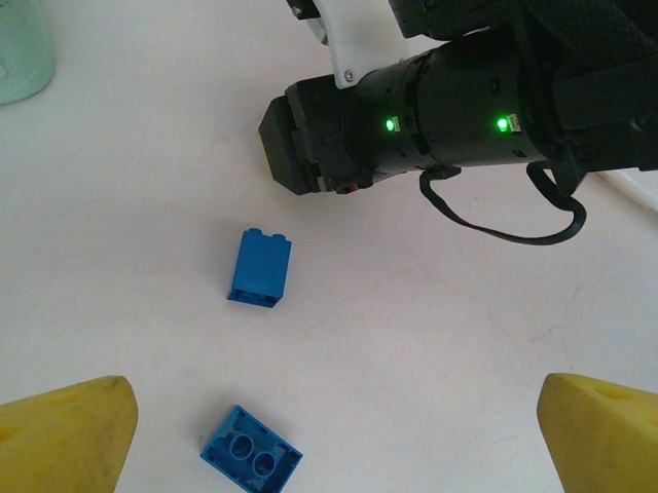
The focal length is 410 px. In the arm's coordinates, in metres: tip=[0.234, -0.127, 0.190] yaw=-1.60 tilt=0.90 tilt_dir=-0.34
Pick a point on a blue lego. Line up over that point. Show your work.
Blue lego: pixel (245, 451)
Where the gripper would land: (240, 406)
Error right in the picture ≈ 0.004 m
Error up in the picture ≈ -0.023 m
Picture right, in the arm's axes = (cos(yaw), sin(yaw)) = (cos(-1.60), sin(-1.60)) = (-0.029, -1.000)
Picture up, in the arm's axes = (-sin(yaw), cos(yaw)) = (1.000, -0.029)
Move = error right · picture right + error up · picture up = 0.004 · (-0.029, -1.000) + (-0.023) · (1.000, -0.029) = (-0.023, -0.003) m
New position = tip + move = (0.234, -0.127) + (-0.023, -0.003) = (0.211, -0.130) m
Distance to move = √((-0.023)² + (-0.003)²) = 0.023 m
Lined up before the move (within 0.02 m)? 0.023 ≥ 0.02, so no
